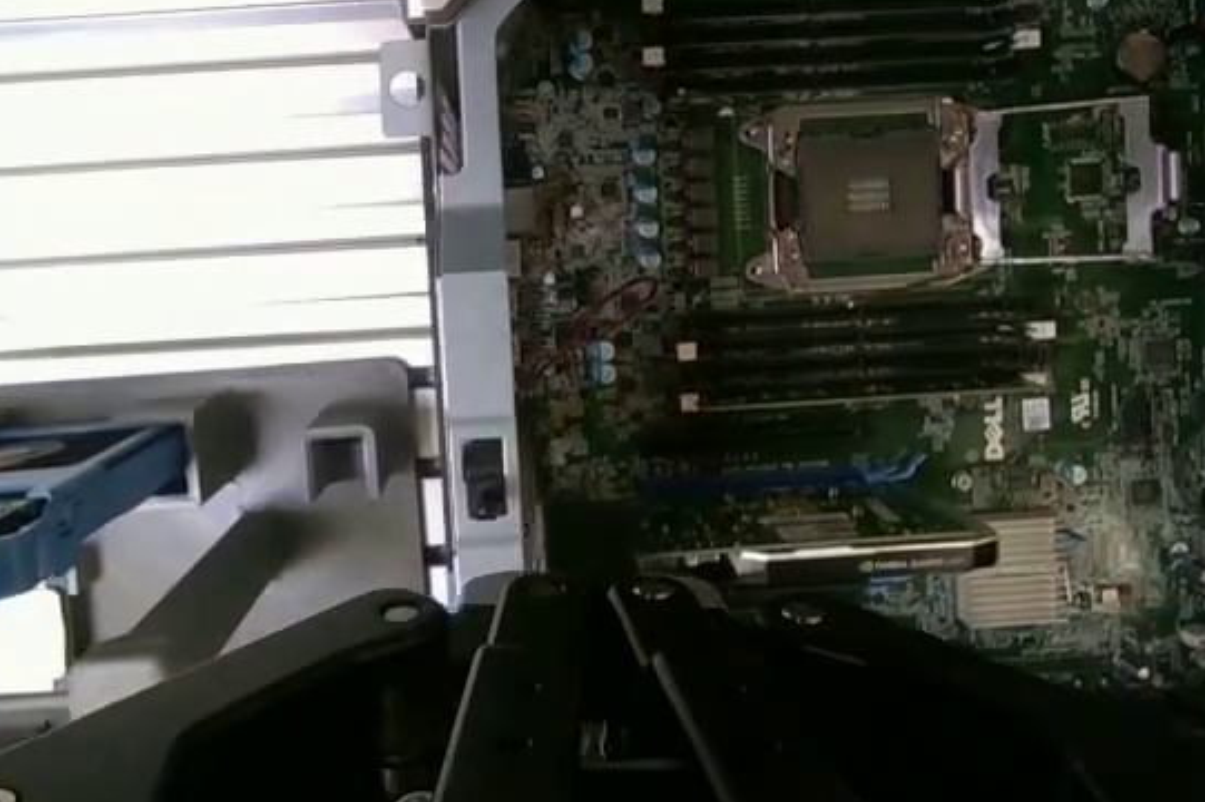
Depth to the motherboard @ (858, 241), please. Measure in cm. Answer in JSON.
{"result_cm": 35.6}
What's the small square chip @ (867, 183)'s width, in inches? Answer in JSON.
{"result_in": 2.3}
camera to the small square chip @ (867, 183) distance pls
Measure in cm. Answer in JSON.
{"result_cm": 35.4}
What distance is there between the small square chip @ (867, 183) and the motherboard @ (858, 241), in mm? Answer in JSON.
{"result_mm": 24}
